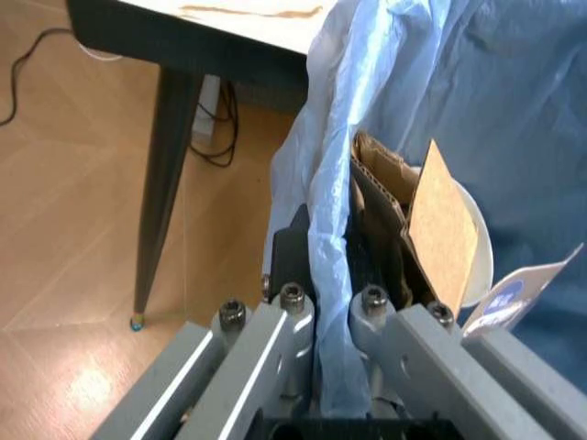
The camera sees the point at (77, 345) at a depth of 27.8 in.
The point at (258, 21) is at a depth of 8.5 in.
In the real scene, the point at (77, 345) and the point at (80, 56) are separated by 26.9 in, point to point.
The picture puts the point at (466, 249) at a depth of 4.2 in.
